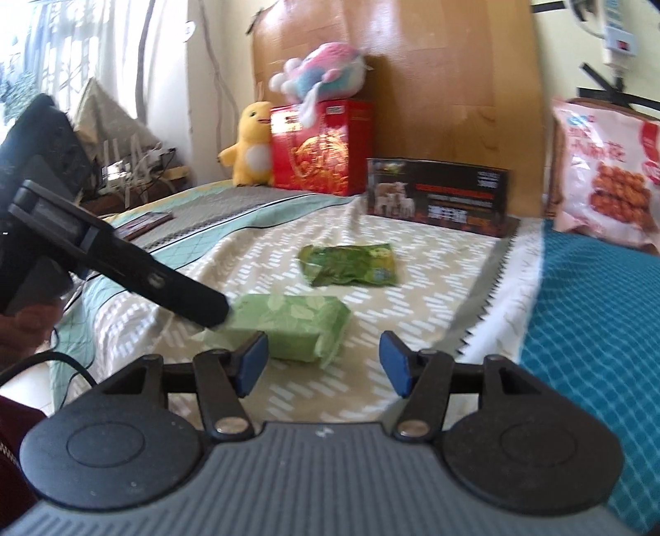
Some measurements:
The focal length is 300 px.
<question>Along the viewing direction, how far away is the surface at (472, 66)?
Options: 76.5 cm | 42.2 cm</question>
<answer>42.2 cm</answer>
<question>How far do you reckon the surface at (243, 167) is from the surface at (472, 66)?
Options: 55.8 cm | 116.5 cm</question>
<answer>55.8 cm</answer>
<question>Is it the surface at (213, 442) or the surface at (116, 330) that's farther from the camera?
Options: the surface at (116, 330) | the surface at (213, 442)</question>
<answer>the surface at (116, 330)</answer>
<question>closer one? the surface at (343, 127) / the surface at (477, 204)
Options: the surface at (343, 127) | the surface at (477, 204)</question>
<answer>the surface at (477, 204)</answer>
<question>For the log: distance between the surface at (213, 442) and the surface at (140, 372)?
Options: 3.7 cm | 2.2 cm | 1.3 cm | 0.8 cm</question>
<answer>3.7 cm</answer>
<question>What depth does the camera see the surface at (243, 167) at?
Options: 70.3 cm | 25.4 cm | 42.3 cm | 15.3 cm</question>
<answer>70.3 cm</answer>
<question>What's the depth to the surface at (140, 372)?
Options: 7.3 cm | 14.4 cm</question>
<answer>7.3 cm</answer>
